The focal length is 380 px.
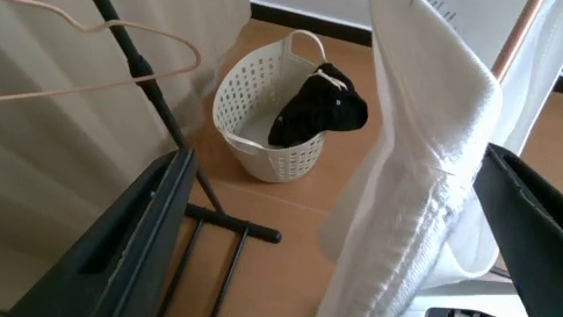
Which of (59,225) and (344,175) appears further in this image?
(344,175)

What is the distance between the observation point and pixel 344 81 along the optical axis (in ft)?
3.938

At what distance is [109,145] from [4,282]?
0.400m

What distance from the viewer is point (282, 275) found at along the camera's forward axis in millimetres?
1290

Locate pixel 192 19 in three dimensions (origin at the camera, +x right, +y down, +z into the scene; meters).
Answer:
(-0.300, -0.472, 1.320)

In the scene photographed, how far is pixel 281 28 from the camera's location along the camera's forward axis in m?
1.831

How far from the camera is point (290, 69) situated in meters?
1.383

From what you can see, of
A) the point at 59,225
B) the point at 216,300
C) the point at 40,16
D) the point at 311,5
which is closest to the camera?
the point at 40,16

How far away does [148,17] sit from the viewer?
3.502 ft

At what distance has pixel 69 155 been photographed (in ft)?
2.985

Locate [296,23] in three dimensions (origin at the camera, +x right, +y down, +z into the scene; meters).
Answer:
(0.074, -0.636, 1.811)

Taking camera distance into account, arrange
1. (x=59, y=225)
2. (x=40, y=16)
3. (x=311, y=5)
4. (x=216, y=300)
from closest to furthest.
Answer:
(x=40, y=16), (x=59, y=225), (x=216, y=300), (x=311, y=5)

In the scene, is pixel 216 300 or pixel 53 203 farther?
pixel 216 300

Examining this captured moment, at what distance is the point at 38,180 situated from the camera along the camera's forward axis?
840 mm

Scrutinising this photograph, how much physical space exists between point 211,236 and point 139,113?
0.499 meters

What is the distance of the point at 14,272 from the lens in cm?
82.3

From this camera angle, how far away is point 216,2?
147.2cm

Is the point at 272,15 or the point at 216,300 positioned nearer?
the point at 216,300

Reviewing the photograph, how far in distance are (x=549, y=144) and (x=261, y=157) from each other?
48.08 inches

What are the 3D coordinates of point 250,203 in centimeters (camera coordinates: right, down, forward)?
(-11.6, 17.1, 143.4)

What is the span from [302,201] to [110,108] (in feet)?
2.369

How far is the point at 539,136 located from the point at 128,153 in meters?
1.588

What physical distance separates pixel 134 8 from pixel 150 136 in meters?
0.401
